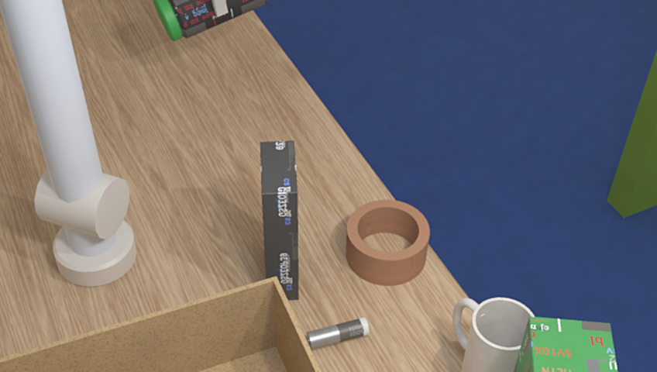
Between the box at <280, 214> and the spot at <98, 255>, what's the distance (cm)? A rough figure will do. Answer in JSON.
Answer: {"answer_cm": 26}
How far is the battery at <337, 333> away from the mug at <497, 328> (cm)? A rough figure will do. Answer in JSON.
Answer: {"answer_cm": 18}
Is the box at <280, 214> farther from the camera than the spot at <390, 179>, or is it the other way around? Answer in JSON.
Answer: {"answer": "spot at <390, 179>"}
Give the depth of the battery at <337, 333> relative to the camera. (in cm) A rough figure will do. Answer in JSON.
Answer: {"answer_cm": 102}
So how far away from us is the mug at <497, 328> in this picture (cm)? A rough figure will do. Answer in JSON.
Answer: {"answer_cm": 97}
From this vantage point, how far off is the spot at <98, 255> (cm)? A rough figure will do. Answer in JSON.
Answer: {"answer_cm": 108}
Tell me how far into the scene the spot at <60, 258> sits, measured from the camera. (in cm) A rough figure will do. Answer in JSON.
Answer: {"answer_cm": 107}
